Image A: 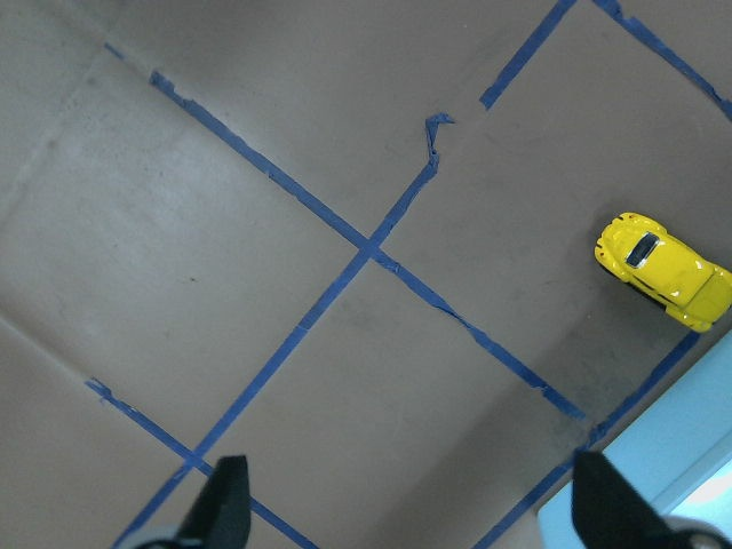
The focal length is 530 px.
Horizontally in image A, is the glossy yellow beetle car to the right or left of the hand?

Right

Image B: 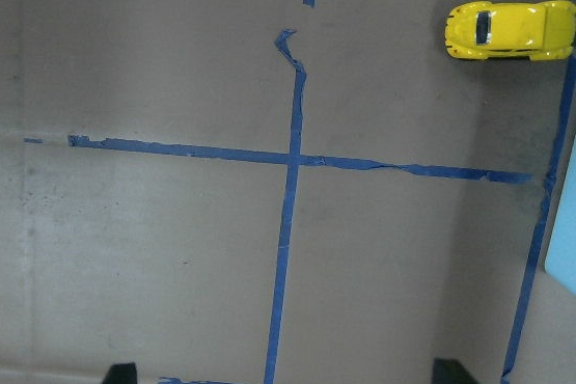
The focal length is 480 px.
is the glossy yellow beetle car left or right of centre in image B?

Right

